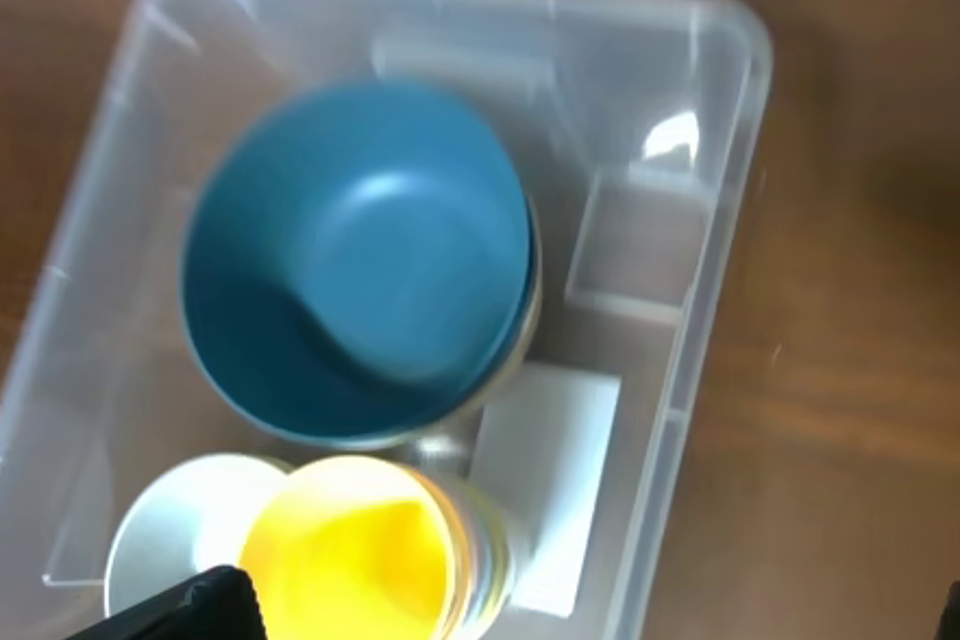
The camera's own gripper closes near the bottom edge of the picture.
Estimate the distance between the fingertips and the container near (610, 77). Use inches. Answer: 10.1 inches
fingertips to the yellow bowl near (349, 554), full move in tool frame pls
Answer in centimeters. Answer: left by 9.6 centimeters; down by 10.9 centimeters; forward by 15.3 centimeters
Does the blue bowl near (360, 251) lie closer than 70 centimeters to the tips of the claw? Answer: yes
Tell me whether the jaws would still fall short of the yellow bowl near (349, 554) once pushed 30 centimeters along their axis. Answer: no
